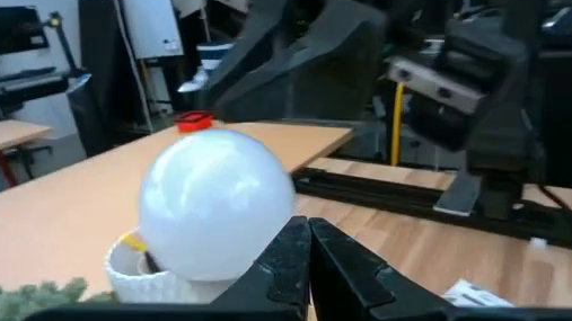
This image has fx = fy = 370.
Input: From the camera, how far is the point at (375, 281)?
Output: Approximately 65 mm.
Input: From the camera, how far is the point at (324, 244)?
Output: Approximately 83 mm.
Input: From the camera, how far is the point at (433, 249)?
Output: Approximately 536 mm.
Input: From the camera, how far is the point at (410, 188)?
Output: Approximately 694 mm.
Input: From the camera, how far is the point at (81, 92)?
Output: Approximately 1660 mm.
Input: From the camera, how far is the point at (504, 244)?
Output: Approximately 531 mm.
